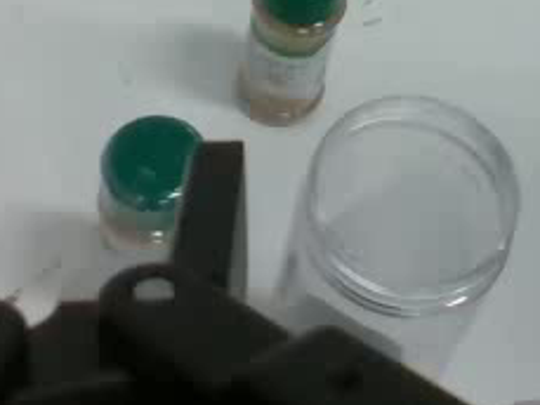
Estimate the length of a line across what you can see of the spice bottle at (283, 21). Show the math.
Actual size ≈ 3.2 cm
Endpoints: (252, 16), (333, 31)
Size in the image = sqrt((333 - 252)^2 + (31 - 16)^2) = 82 px
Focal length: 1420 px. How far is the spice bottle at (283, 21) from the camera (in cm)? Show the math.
Depth = focal length * actual size / size in the image = 1420 * 3.2 / 82 = 55.4 cm
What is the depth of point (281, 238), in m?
0.580
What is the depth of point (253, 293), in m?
0.565
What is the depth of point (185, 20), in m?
0.633
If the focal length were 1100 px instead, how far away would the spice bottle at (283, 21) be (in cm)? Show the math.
Depth = focal length * actual size / size in the image = 1100 * 3.2 / 82 = 42.9 cm
